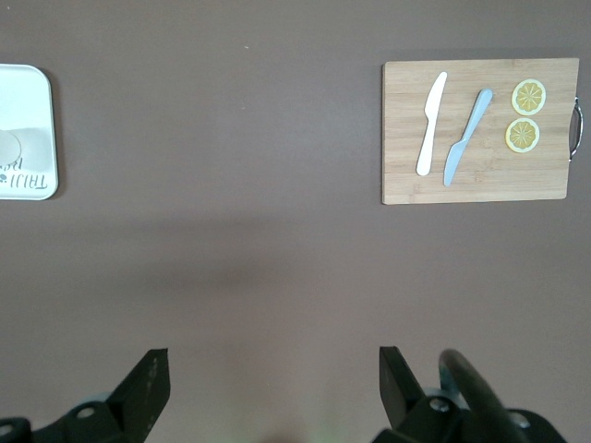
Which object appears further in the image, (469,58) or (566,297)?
(566,297)

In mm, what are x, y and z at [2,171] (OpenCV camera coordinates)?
(-506, -89, 606)

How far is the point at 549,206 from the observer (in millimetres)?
649

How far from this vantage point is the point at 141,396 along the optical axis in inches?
4.83

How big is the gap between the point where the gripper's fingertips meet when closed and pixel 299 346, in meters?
0.54

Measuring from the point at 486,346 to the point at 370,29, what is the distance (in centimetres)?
62.3

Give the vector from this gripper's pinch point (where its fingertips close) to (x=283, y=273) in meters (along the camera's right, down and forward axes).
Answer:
(-0.014, 0.033, 0.490)

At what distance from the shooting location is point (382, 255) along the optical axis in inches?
25.77

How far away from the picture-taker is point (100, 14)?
1.892 ft

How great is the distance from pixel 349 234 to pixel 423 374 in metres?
0.32

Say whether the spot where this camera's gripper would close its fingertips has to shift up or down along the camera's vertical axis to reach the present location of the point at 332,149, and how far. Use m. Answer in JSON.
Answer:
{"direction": "up", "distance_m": 0.187}

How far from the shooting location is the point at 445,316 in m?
0.68

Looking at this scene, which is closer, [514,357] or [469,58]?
[469,58]

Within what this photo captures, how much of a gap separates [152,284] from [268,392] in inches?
11.90

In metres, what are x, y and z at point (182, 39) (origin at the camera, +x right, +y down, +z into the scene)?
(-0.191, -0.305, 0.587)

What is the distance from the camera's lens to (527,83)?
60.9 centimetres

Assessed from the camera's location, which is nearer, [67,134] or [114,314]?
[67,134]

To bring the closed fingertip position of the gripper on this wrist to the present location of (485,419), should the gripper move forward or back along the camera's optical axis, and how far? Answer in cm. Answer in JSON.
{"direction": "back", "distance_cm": 6.9}

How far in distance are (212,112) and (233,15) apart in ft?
0.52

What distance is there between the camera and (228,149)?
2.025 ft

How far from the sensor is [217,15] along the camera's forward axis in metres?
0.58

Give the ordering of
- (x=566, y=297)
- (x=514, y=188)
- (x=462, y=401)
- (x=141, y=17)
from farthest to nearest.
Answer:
(x=566, y=297)
(x=514, y=188)
(x=141, y=17)
(x=462, y=401)

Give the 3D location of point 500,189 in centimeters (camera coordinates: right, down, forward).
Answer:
(36.1, -6.0, 63.4)

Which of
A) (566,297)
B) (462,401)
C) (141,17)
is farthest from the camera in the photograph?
(566,297)

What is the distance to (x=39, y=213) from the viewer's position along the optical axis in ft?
2.04

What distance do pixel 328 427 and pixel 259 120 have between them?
0.60 metres

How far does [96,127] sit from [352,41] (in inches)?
18.00
